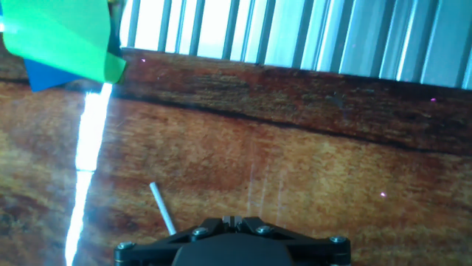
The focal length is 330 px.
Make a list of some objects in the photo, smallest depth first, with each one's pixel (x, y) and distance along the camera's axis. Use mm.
1. corrugated metal panel: [425, 41]; 332 mm
2. green cloth: [72, 36]; 405 mm
3. white stick: [154, 189]; 407 mm

